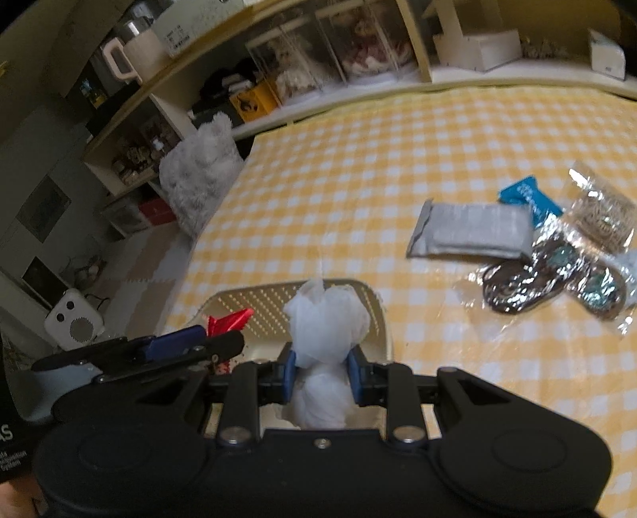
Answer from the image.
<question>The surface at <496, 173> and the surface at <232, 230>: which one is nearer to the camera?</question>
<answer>The surface at <496, 173> is closest.</answer>
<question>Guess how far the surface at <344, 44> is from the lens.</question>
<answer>Its depth is about 543 mm.</answer>
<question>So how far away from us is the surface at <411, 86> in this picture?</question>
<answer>Estimated at 494 mm.</answer>
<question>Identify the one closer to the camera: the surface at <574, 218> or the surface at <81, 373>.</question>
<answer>The nearer one is the surface at <81, 373>.</answer>
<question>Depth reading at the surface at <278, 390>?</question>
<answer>Close to 96 mm.</answer>
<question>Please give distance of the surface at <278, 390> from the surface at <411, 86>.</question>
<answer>Straight line: 615 mm.</answer>
